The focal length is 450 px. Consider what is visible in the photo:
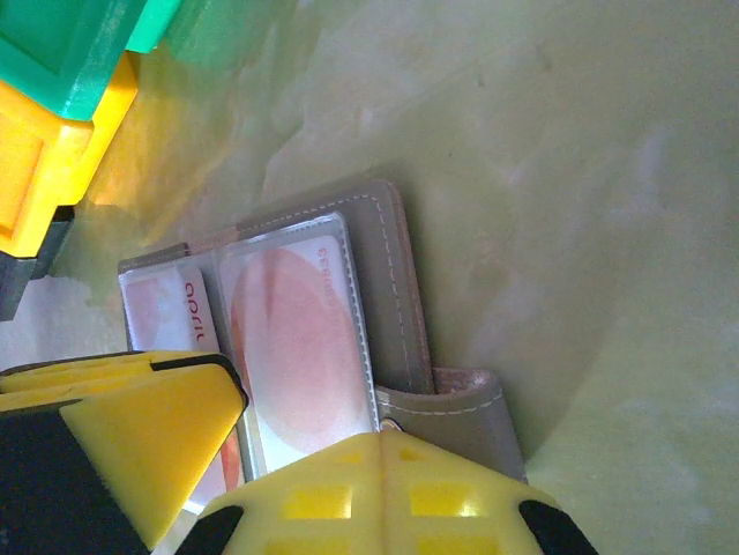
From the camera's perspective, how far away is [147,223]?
18.9cm

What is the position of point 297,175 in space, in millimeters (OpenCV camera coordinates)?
(-20, -27, 118)

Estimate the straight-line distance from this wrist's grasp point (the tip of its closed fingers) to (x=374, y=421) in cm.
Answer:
0.7

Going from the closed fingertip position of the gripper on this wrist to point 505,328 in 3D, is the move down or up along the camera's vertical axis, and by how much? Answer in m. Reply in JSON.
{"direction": "up", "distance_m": 0.027}

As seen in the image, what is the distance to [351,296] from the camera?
9.6 cm

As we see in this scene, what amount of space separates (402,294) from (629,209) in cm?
4.3

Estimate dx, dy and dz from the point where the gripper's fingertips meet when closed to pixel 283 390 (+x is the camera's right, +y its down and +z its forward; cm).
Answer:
(-2.5, -0.8, 2.3)

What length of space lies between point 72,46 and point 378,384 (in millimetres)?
121

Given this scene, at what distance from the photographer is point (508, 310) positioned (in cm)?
8.3

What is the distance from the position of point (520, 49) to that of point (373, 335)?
0.060 meters

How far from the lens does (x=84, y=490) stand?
0.090m

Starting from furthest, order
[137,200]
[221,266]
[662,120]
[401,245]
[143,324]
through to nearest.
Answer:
[137,200]
[143,324]
[221,266]
[401,245]
[662,120]

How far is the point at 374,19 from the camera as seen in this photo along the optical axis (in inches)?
3.72

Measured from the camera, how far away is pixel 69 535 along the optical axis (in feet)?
0.291

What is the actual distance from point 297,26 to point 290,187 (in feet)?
0.131

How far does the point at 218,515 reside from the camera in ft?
0.202

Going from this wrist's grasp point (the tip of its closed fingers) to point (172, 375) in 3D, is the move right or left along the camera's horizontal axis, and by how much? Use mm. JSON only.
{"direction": "left", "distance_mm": 51}

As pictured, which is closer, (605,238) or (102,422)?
(605,238)

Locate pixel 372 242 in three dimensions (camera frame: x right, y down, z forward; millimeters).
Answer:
(0, -8, 95)

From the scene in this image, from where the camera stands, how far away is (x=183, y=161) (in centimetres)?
16.0

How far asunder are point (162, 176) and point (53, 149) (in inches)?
1.38

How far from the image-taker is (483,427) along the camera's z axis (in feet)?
0.262

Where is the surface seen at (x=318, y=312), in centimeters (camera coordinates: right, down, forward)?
(-1.2, 0.8, 10.3)

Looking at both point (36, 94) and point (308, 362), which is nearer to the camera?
point (308, 362)

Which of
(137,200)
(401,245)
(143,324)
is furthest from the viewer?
(137,200)

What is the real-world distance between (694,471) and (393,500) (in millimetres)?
45

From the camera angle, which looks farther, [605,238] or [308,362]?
[308,362]
